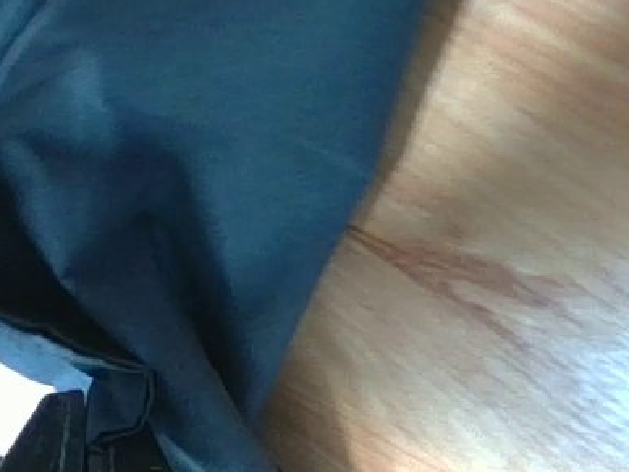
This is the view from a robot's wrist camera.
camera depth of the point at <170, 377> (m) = 0.130
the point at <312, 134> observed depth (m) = 0.100
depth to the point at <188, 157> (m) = 0.111
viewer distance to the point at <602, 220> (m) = 0.090
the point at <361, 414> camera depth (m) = 0.139
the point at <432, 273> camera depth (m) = 0.109
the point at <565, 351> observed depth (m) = 0.105
